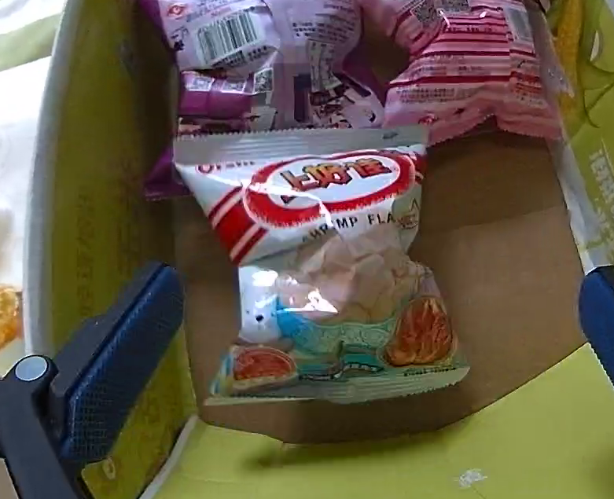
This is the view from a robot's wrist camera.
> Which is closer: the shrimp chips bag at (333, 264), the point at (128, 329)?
The point at (128, 329).
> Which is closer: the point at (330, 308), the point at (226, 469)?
The point at (330, 308).
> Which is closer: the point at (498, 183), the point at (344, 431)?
The point at (344, 431).
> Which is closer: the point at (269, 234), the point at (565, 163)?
The point at (269, 234).
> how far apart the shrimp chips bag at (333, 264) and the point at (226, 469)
105 mm.
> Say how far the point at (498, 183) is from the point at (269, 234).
157 mm.
